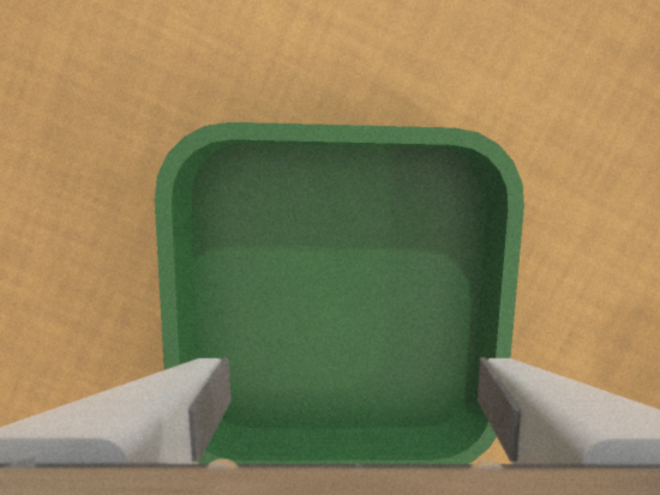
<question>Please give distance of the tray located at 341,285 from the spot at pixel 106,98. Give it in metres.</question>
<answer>approx 0.148 m</answer>
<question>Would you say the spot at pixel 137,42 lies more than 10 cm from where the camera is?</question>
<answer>Yes</answer>
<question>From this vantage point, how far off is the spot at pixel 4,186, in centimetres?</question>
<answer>It's 23.5 cm away.</answer>
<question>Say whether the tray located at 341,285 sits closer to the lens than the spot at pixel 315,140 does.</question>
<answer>No</answer>
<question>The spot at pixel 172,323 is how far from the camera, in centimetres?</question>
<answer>I'd say 21.3 cm.</answer>
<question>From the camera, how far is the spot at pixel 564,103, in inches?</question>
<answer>The camera is 8.9 in from the spot at pixel 564,103.</answer>
